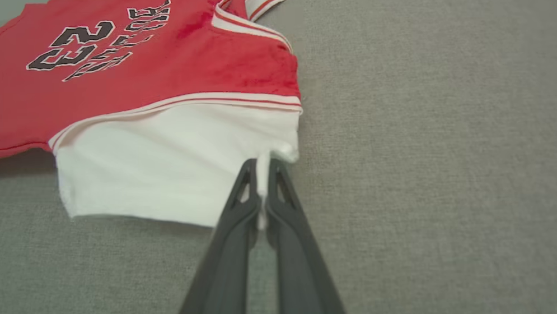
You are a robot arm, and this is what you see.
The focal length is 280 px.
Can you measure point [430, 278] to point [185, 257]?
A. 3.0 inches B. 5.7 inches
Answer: B
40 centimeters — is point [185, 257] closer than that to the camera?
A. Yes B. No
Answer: A
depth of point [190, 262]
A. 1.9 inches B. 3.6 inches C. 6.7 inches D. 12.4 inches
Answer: C
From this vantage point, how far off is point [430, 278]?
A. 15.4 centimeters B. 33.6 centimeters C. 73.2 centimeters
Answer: A
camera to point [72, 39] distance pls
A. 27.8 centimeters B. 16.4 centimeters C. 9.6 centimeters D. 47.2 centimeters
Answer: A
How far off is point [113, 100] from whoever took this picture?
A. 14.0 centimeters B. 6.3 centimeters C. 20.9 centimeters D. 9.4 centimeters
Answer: C
